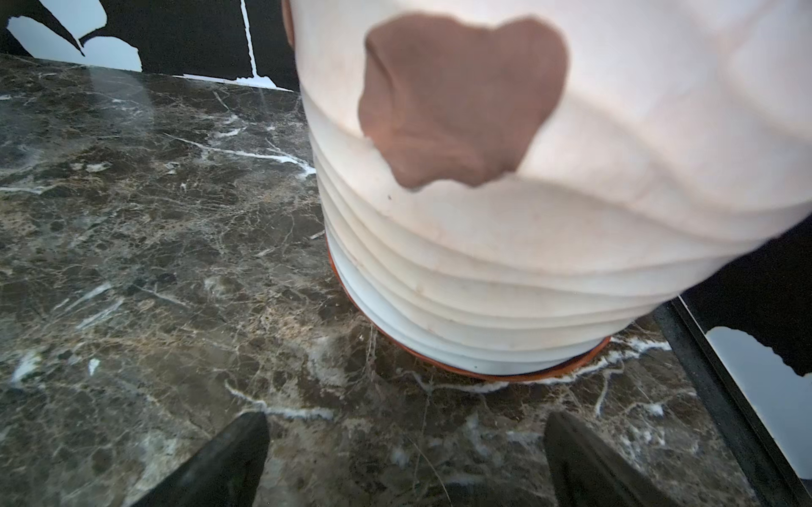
offset from gripper axis to the cream ribbed ceramic pot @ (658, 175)	Right: 5.1 cm / up: 7.7 cm.
